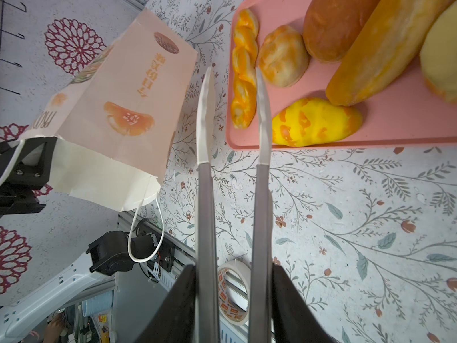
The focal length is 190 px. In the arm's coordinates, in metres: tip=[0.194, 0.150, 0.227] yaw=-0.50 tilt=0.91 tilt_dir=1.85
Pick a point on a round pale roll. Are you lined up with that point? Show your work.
Round pale roll: pixel (283, 59)
Going straight down, the gripper lands at: (232, 276)
Offset right in the image ≈ -0.045 m, ignoring height (the point only appears right of the landing spot because of the viewpoint)
Offset up in the image ≈ 0.212 m
Image right, in the arm's axes = (cos(yaw), sin(yaw)) = (cos(-0.50), sin(-0.50)) = (0.878, -0.479)
Image up, in the arm's axes = (-sin(yaw), cos(yaw)) = (0.479, 0.878)
Move = offset right × image right + offset up × image up = -0.045 × (0.878, -0.479) + 0.212 × (0.479, 0.878) = (0.062, 0.208) m
New position = tip + move = (0.194, 0.150) + (0.062, 0.208) = (0.256, 0.358) m
Distance to move = √(0.062² + 0.208²) = 0.217 m
Lined up (within 0.02 m)? 0.217 ≥ 0.02, so no
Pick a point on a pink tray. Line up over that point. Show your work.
Pink tray: pixel (408, 117)
Going straight down, the gripper lands at: (232, 276)
Offset right in the image ≈ 0.076 m
Offset up in the image ≈ 0.115 m
Image right, in the arm's axes = (cos(yaw), sin(yaw)) = (cos(-0.50), sin(-0.50)) = (0.878, -0.479)
Image up, in the arm's axes = (-sin(yaw), cos(yaw)) = (0.479, 0.878)
Move = offset right × image right + offset up × image up = 0.076 × (0.878, -0.479) + 0.115 × (0.479, 0.878) = (0.122, 0.065) m
New position = tip + move = (0.194, 0.150) + (0.122, 0.065) = (0.316, 0.215) m
Distance to move = √(0.122² + 0.065²) = 0.138 m
Lined up to begin with (within 0.02 m)? 0.138 ≥ 0.02, so no
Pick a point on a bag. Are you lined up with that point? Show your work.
Bag: pixel (111, 118)
Going straight down, the gripper lands at: (232, 276)
Offset right in the image ≈ -0.204 m
Offset up in the image ≈ 0.128 m
Image right, in the arm's axes = (cos(yaw), sin(yaw)) = (cos(-0.50), sin(-0.50)) = (0.878, -0.479)
Image up, in the arm's axes = (-sin(yaw), cos(yaw)) = (0.479, 0.878)
Move = offset right × image right + offset up × image up = -0.204 × (0.878, -0.479) + 0.128 × (0.479, 0.878) = (-0.118, 0.210) m
New position = tip + move = (0.194, 0.150) + (-0.118, 0.210) = (0.076, 0.360) m
Distance to move = √((-0.118)² + 0.210²) = 0.241 m
Lined up (within 0.02 m)? 0.241 ≥ 0.02, so no
